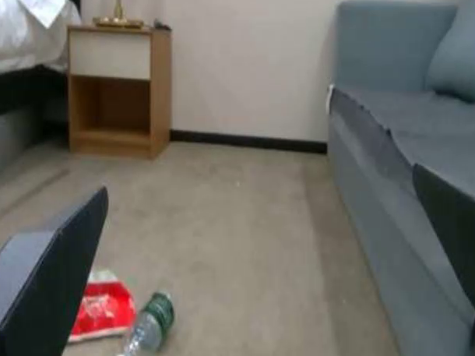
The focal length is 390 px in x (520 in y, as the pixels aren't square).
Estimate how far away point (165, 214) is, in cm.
123.9
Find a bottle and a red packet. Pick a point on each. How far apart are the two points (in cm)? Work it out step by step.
Bottle: at (143, 333), depth ≈ 67.6 cm
Red packet: at (102, 315), depth ≈ 73.5 cm
Difference in the image plane ≈ 9.3 cm
Depth difference = 73.5 - 67.6 = 5.9 cm
Distance = sqrt(difference in the image plane^2 + depth difference^2) = sqrt(9.3^2 + 5.9^2) = 11.0 cm
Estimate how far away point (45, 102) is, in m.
1.900
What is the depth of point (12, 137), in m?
1.557
